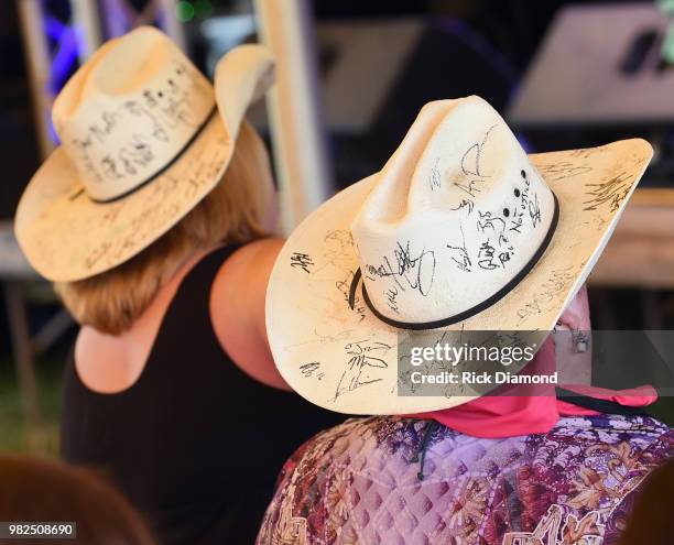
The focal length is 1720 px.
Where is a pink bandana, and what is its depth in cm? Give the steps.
Pixel: (535, 396)
Endpoints: (414, 416), (652, 388)
Apparent span = √((652 - 414)² + (416 - 388)²) = 240 px
True span ≈ 19.2 cm
Depth = focal length × true span / apparent span = 1720 × 19.2 / 240 = 137.6 cm
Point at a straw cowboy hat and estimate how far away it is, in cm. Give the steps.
Pixel: (438, 252)
Endpoints: (273, 355), (640, 140)
Apparent span = √((640 - 273)² + (355 - 140)²) = 425 px
True span ≈ 34.7 cm
Depth = focal length × true span / apparent span = 1720 × 34.7 / 425 = 140.4 cm
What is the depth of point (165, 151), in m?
1.866
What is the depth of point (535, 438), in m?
1.362
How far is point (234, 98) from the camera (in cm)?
186.2
